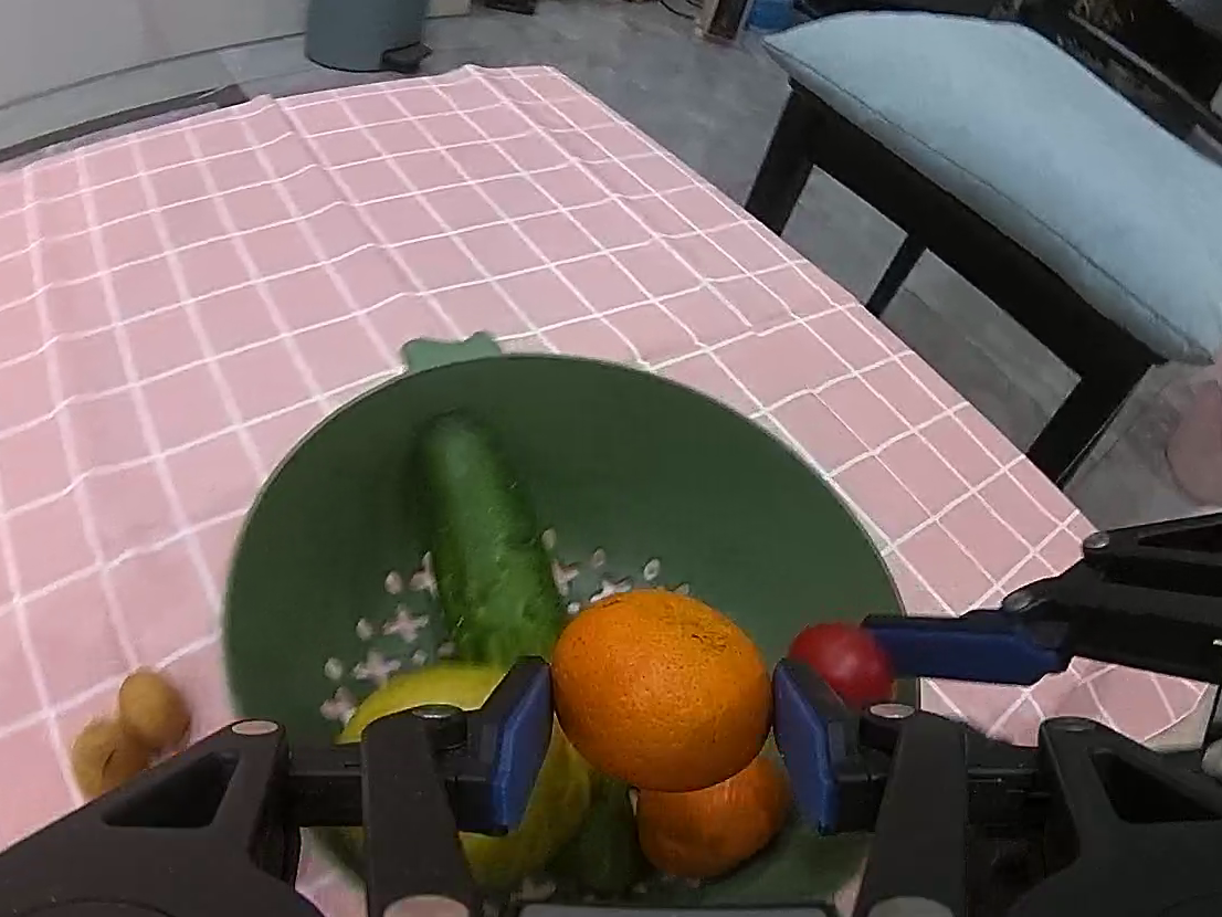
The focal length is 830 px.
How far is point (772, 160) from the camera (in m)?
0.740
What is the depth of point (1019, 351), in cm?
132.0
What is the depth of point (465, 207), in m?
0.460
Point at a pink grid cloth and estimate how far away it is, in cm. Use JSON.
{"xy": [50, 375], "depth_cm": 29.8}
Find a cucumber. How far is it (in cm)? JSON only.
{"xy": [504, 613], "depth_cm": 23.9}
